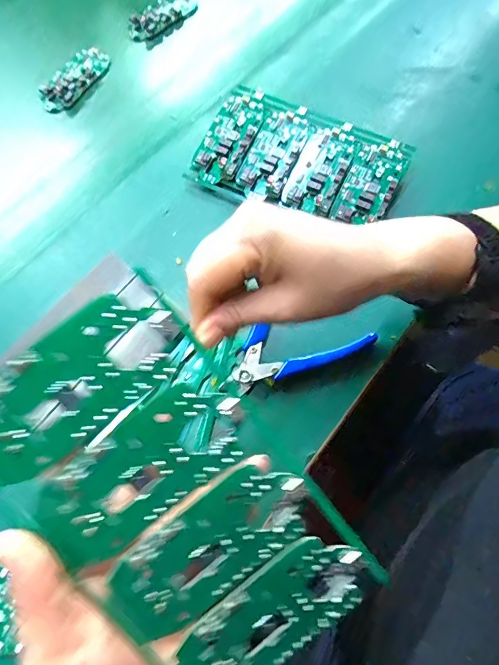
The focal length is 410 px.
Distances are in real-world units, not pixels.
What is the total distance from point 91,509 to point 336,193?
327 mm

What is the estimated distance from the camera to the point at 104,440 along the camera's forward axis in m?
0.177

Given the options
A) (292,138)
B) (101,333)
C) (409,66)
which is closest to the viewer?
(101,333)

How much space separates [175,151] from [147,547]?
1.194ft

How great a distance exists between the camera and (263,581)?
0.193 meters

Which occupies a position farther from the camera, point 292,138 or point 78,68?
point 78,68

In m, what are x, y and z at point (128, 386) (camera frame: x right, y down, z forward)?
(-0.052, 0.023, 0.177)

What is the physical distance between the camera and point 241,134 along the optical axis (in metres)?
0.405

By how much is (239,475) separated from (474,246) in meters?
0.199

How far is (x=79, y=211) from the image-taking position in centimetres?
41.3

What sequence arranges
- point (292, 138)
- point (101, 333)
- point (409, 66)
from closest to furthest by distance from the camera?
point (101, 333) → point (292, 138) → point (409, 66)

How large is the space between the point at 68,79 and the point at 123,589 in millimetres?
510

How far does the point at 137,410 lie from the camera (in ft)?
0.584

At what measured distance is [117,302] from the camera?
0.573 feet

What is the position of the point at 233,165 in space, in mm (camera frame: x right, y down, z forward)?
(-15, -159, 394)

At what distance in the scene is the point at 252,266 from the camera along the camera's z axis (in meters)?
0.204

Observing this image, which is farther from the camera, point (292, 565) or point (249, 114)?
point (249, 114)

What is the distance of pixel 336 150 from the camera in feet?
1.305

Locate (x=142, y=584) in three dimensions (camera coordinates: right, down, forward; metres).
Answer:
(-0.048, 0.112, 0.183)

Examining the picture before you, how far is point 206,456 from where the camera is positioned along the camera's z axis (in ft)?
0.604

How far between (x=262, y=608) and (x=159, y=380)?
0.392 ft

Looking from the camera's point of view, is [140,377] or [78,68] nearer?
[140,377]

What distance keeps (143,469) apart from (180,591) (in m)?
0.060
